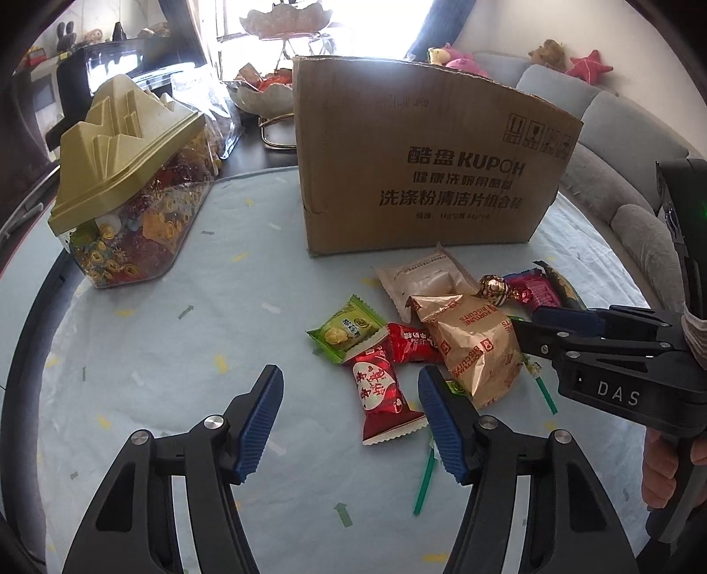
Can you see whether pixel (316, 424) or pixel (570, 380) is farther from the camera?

pixel (316, 424)

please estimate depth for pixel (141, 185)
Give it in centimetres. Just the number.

14.5

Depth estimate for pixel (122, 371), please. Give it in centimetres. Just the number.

14.4

